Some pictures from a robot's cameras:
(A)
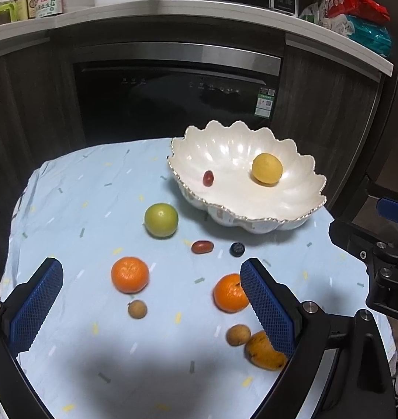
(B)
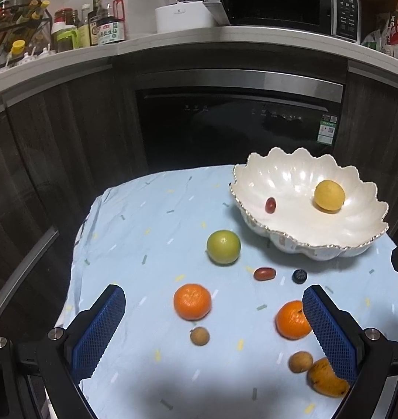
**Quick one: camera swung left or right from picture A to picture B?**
left

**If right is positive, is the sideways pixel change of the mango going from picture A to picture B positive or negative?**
positive

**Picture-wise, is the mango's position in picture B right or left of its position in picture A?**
right

